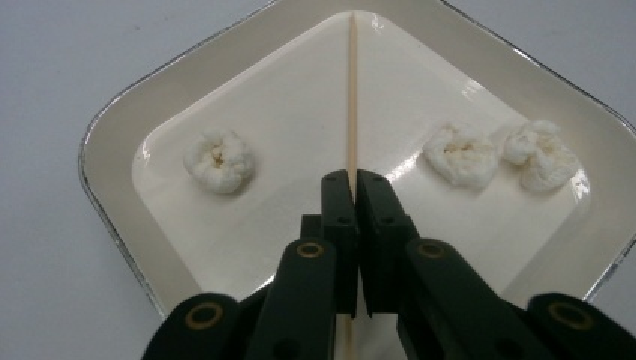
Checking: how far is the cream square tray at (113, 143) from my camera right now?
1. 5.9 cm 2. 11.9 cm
2.
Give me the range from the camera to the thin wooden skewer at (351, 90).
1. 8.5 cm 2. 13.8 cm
2.
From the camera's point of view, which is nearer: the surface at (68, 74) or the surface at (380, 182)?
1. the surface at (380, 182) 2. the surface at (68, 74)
1.
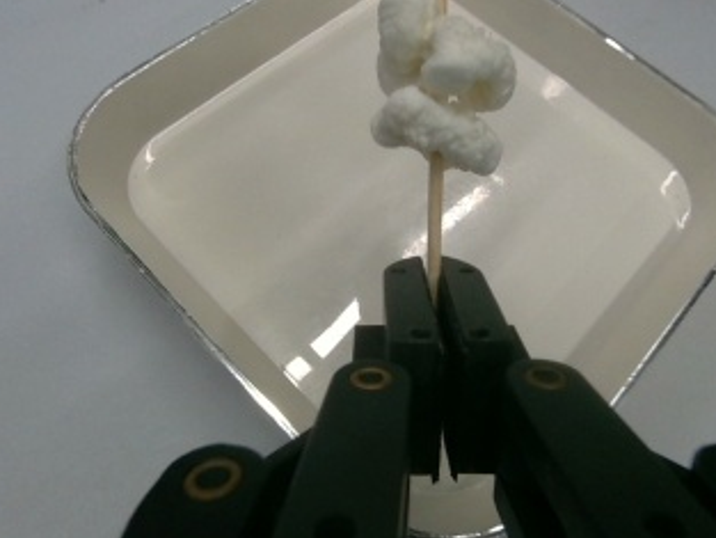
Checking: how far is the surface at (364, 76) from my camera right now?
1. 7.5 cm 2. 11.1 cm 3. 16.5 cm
3.
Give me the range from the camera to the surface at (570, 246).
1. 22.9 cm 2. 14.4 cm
2.
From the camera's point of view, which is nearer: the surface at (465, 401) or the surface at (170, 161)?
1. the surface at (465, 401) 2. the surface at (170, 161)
1.
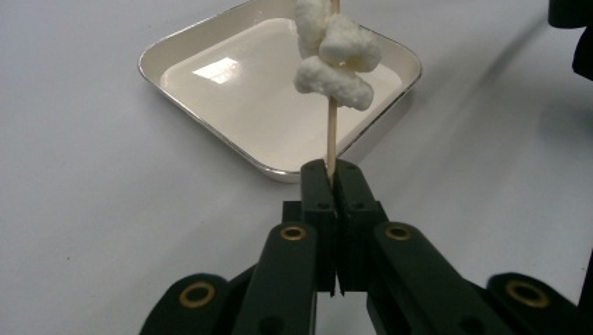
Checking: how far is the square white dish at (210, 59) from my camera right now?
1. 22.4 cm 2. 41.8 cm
1.
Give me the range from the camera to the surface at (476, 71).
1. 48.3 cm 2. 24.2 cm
2.
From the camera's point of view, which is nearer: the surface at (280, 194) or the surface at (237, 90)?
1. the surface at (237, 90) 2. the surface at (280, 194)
2.
